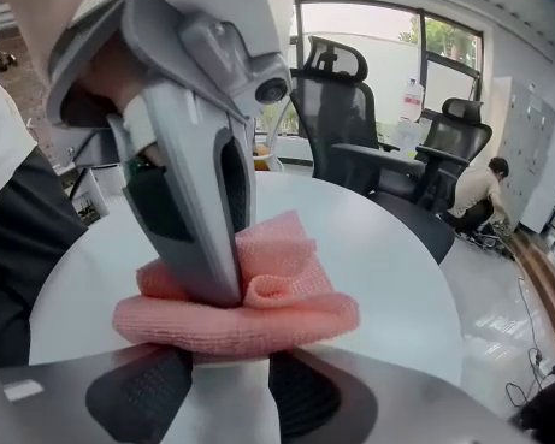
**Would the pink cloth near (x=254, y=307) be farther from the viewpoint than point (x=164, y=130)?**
yes

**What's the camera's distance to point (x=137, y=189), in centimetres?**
6.3 centimetres

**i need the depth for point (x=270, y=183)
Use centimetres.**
35.3 centimetres

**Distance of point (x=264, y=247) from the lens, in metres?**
0.102 metres

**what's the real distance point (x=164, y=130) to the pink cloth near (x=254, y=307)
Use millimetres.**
93 millimetres

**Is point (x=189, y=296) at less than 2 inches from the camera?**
no

